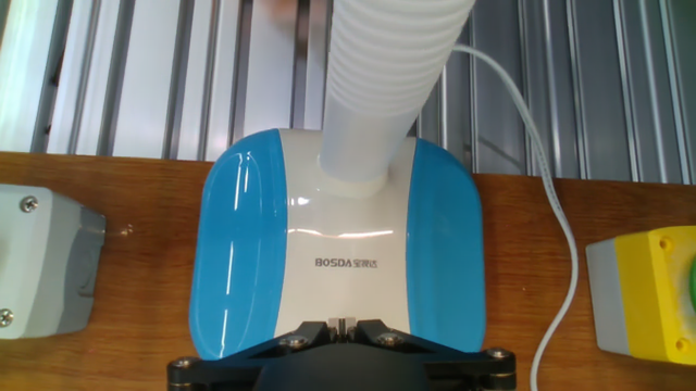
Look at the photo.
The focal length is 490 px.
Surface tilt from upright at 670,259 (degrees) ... 71°
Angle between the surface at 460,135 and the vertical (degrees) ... 90°
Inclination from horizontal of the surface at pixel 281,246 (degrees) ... 4°
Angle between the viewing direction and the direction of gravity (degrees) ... 15°
